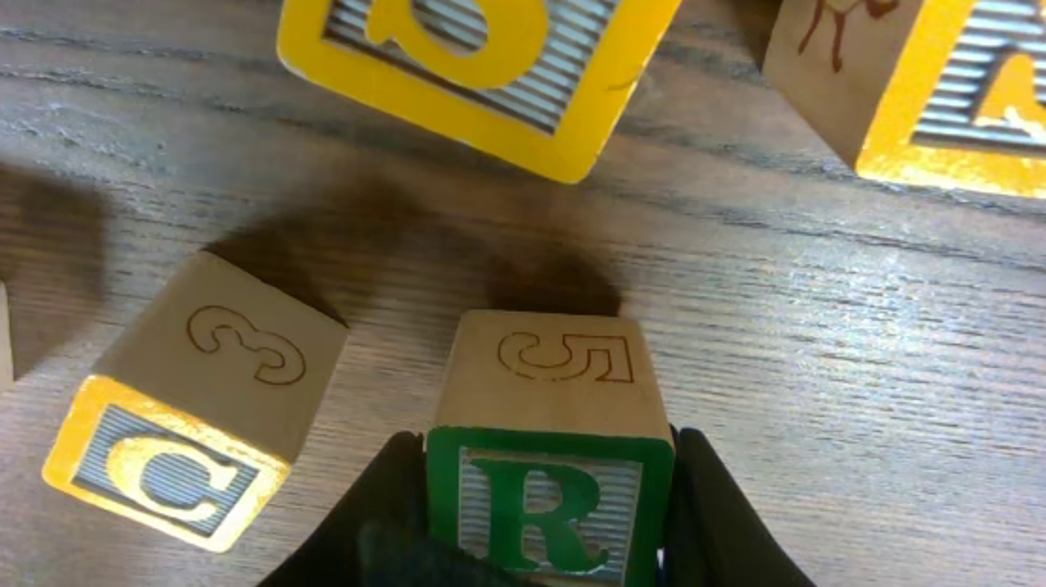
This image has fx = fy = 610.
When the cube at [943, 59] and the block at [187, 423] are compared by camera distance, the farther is the block.
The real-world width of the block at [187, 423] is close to 2.9 cm.
